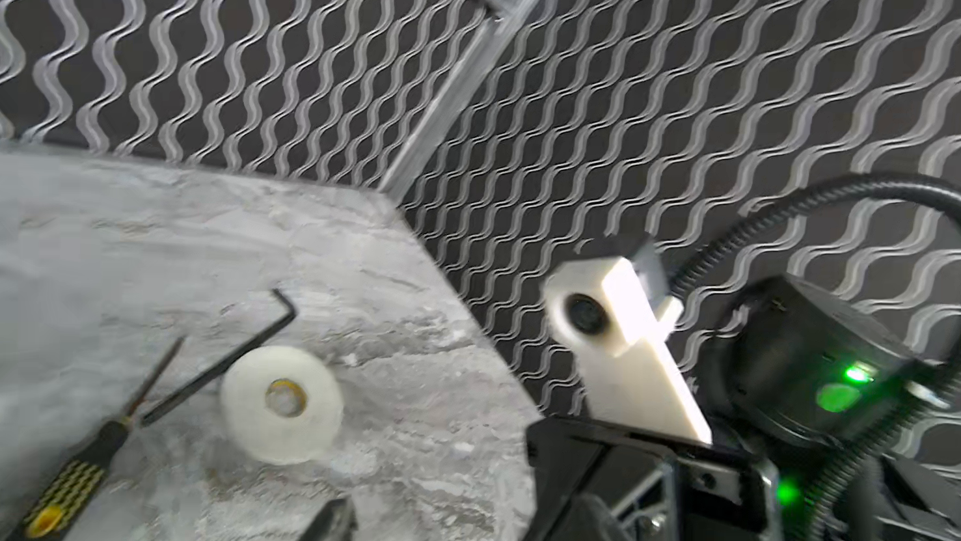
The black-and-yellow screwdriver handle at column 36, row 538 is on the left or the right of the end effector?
left
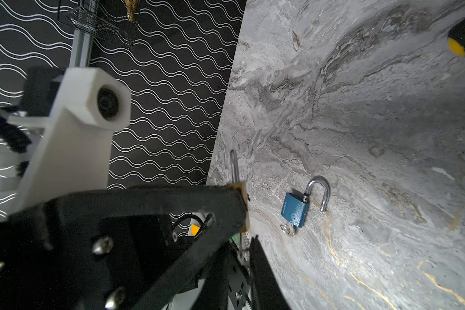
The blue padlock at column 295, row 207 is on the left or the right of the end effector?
right
